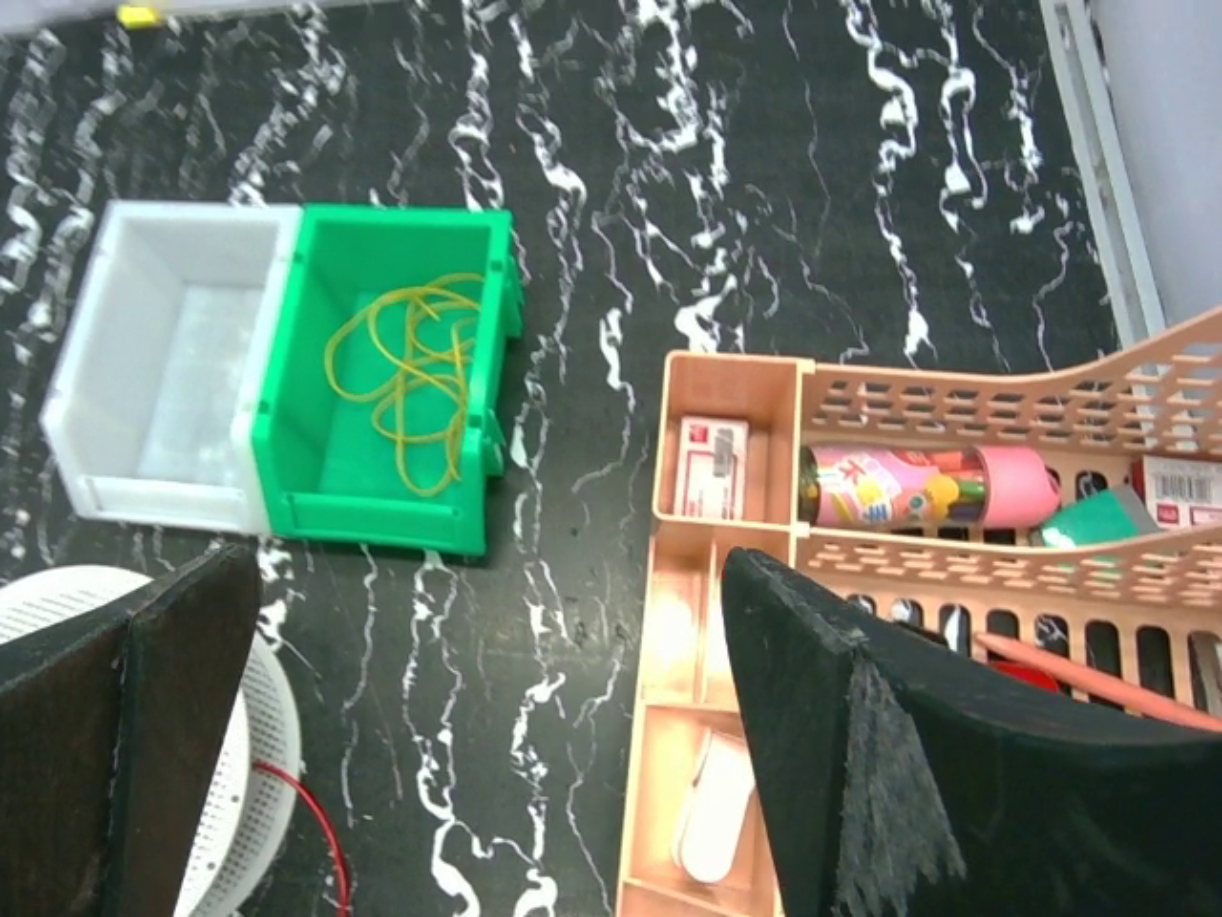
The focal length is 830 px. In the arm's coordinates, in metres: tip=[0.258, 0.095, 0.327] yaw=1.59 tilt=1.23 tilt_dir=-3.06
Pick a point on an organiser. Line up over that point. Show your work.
Organiser: pixel (1192, 610)
Spot straight below the gripper: (599, 702)
Gap right in the image ≈ 0.300 m
Gap up in the image ≈ 0.038 m
Image right, in the arm's axes = (cos(yaw), sin(yaw)) = (cos(1.59), sin(1.59)) = (-0.019, 1.000)
Image up, in the arm's axes = (-sin(yaw), cos(yaw)) = (-1.000, -0.019)
Move = gap right × image right + gap up × image up = 0.300 × (-0.019, 1.000) + 0.038 × (-1.000, -0.019) = (-0.044, 0.299) m
New position = tip + move = (0.258, 0.095) + (-0.044, 0.299) = (0.214, 0.394) m
Distance to move = √((-0.044)² + 0.299²) = 0.302 m
Lined up to begin with (within 0.02 m)? 0.302 ≥ 0.02, so no
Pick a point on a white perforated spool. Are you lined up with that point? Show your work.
White perforated spool: pixel (58, 593)
Spot straight below the gripper: (599, 702)
Gap right in the image ≈ -0.272 m
Gap up in the image ≈ 0.052 m
Image right, in the arm's axes = (cos(yaw), sin(yaw)) = (cos(1.59), sin(1.59)) = (-0.019, 1.000)
Image up, in the arm's axes = (-sin(yaw), cos(yaw)) = (-1.000, -0.019)
Move = gap right × image right + gap up × image up = -0.272 × (-0.019, 1.000) + 0.052 × (-1.000, -0.019) = (-0.047, -0.273) m
New position = tip + move = (0.258, 0.095) + (-0.047, -0.273) = (0.211, -0.178) m
Distance to move = √((-0.047)² + (-0.273)²) = 0.277 m
Lined up (within 0.02 m)? 0.277 ≥ 0.02, so no
